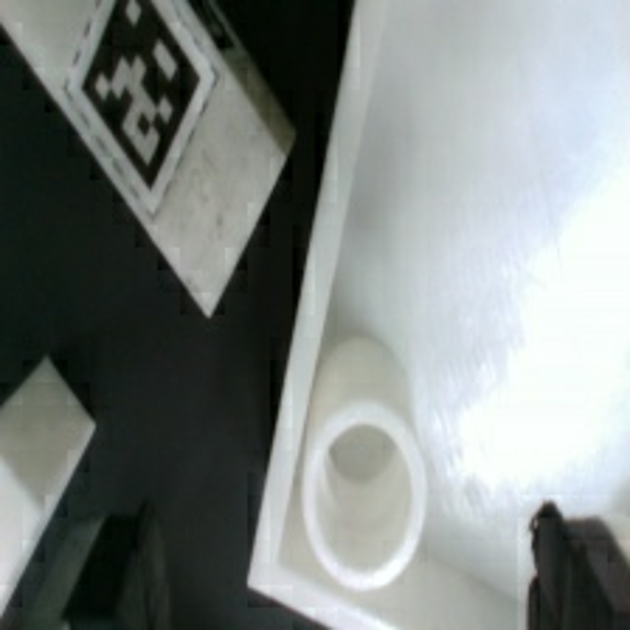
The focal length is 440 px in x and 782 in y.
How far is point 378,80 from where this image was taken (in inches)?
4.93

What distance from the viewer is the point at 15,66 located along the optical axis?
127 millimetres

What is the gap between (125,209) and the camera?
5.31 inches

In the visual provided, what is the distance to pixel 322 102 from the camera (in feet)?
0.419

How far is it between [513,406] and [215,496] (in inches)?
3.96

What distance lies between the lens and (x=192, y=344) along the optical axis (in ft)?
0.468

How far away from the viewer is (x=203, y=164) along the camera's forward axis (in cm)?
10.4

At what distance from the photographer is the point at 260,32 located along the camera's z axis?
0.408 ft

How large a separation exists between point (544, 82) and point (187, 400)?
12.0 cm

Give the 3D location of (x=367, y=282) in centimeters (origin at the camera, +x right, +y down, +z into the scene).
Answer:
(1.5, -0.5, 13.6)

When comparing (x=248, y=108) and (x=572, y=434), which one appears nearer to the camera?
(x=248, y=108)

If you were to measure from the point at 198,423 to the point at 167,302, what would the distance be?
2.5 centimetres

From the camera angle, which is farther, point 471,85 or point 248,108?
point 471,85

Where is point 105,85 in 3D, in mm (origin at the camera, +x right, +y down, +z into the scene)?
(-48, -28, 101)

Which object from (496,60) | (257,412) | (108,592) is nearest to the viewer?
(108,592)

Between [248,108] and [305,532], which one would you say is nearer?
[248,108]

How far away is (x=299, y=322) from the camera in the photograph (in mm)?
113

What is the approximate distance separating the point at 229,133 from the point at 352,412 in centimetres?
5.0

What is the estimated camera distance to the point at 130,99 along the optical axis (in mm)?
101

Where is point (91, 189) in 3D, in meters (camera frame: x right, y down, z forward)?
(-0.068, -0.020, 0.133)

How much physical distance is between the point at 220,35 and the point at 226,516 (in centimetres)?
9.2

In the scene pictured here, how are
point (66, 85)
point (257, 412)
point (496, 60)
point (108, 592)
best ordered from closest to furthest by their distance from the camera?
point (108, 592), point (66, 85), point (496, 60), point (257, 412)

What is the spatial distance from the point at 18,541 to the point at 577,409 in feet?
0.533
